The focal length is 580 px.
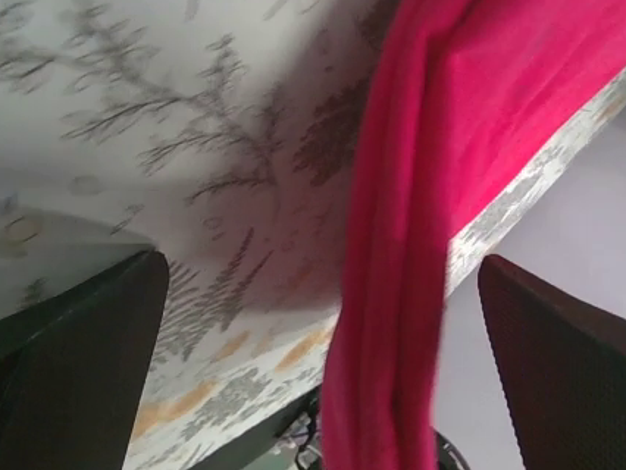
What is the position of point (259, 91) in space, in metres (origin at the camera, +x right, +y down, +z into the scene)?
(-0.012, -0.033, 0.131)

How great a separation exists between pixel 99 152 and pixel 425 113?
69 millimetres

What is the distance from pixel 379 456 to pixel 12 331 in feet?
0.30

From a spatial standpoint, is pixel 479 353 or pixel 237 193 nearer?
pixel 237 193

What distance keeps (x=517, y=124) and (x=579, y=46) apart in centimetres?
3.5

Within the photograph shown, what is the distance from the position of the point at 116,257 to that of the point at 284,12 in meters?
0.07

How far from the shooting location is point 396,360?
0.456 ft

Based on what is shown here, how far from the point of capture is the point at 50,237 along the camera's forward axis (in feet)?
0.39

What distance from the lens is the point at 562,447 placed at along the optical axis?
0.319 feet

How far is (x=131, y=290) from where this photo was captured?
12.7cm

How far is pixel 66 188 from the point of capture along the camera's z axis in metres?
0.11

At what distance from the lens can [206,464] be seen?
0.44 metres

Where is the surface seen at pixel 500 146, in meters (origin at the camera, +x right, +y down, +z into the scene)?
(0.072, -0.034, 0.219)

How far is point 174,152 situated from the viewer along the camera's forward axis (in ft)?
0.41

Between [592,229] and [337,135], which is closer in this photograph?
[337,135]

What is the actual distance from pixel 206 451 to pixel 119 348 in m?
0.30

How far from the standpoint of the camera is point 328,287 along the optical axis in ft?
1.00

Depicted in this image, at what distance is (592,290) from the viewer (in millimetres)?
758

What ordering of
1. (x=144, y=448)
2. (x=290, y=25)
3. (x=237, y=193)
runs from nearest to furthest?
(x=290, y=25)
(x=237, y=193)
(x=144, y=448)

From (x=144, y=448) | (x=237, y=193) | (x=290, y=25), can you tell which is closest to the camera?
(x=290, y=25)

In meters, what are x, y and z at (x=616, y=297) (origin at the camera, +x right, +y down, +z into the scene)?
(0.395, 0.081, 0.746)

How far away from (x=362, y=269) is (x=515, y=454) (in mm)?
826
